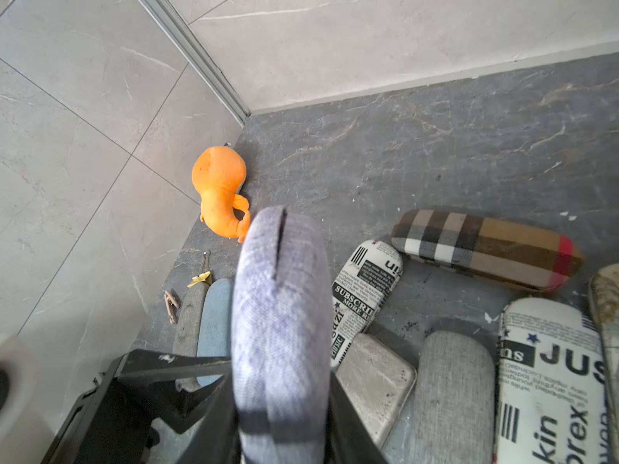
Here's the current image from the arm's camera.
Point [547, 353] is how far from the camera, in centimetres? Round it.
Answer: 23 centimetres
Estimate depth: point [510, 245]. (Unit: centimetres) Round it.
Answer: 27 centimetres
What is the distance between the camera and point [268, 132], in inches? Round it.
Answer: 25 inches
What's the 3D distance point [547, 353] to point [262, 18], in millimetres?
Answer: 621 millimetres
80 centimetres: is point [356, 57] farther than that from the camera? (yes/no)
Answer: no
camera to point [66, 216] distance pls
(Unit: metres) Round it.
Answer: 0.47 metres
